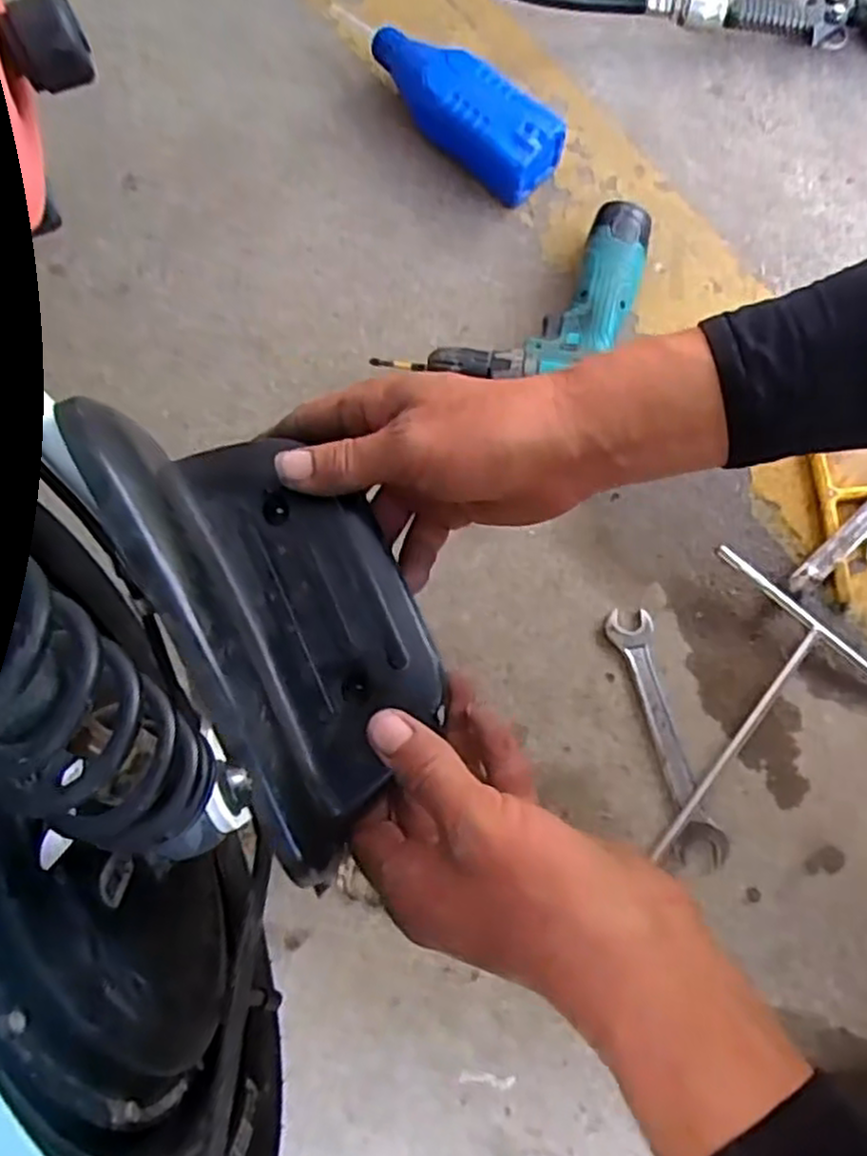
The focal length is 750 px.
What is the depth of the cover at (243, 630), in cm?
29.3
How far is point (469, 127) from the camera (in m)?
0.616
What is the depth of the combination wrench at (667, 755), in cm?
56.0
